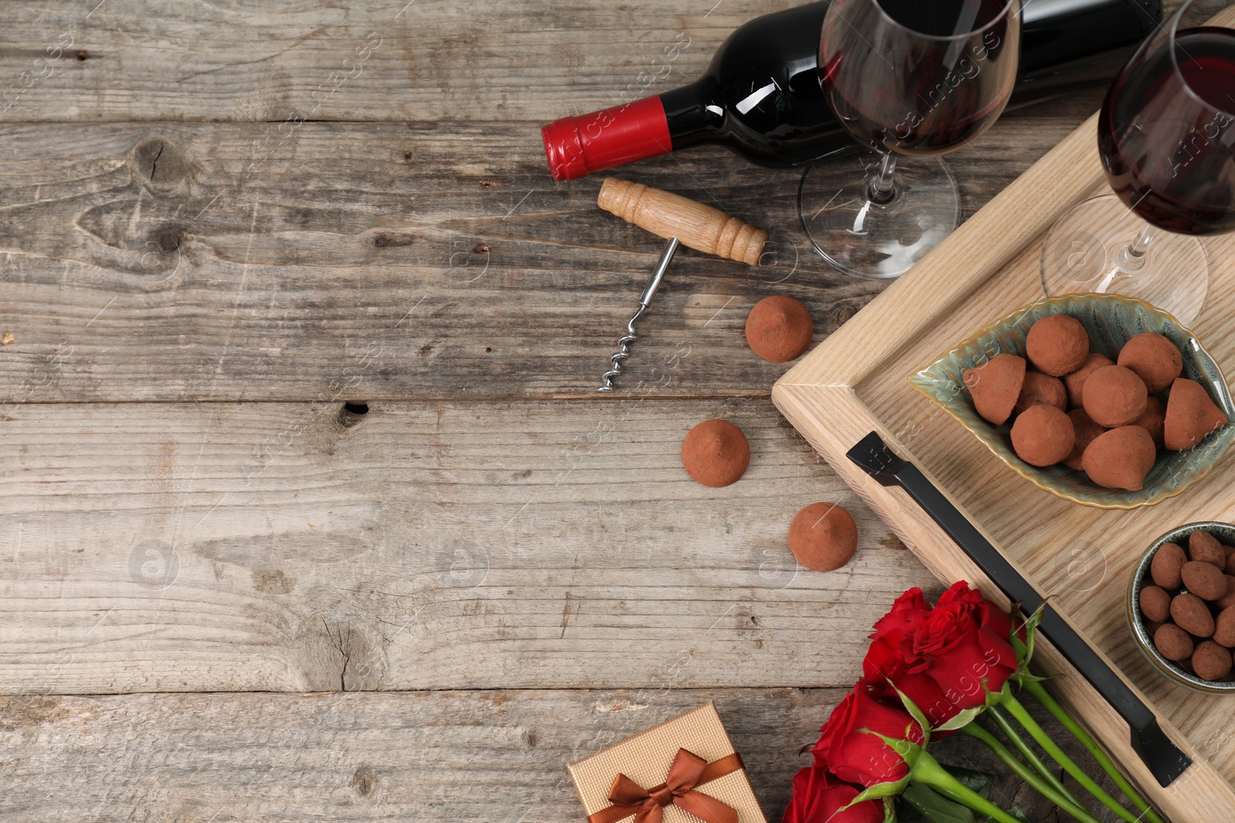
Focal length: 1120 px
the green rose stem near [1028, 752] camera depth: 518 mm
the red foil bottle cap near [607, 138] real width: 29 mm
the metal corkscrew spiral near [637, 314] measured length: 93 mm
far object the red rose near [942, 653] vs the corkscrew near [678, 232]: the corkscrew
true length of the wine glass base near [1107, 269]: 87 mm
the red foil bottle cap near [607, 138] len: 66 mm
